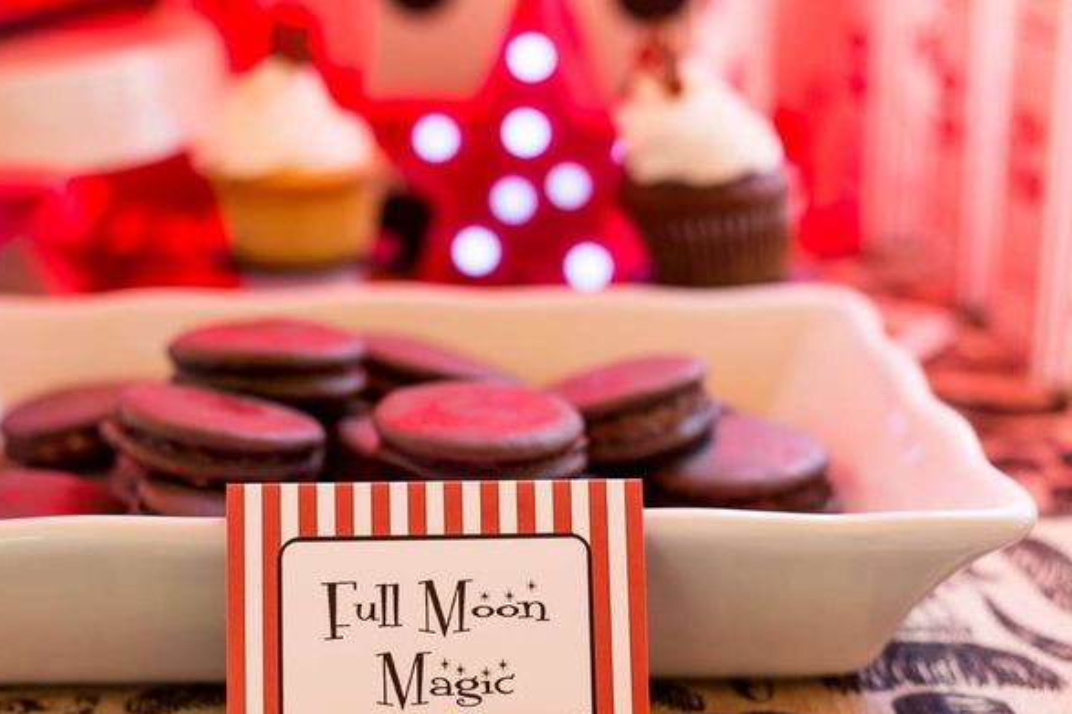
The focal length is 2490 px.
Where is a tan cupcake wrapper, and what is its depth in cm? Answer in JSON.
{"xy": [300, 218], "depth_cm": 86.3}
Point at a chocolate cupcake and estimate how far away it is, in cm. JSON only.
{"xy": [704, 181], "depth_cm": 81.8}
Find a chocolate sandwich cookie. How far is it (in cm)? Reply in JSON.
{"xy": [214, 435], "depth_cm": 62.8}
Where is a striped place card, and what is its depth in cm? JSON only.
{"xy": [435, 645], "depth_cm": 58.5}
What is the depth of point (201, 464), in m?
0.631
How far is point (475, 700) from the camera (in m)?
0.583
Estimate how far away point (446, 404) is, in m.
0.640
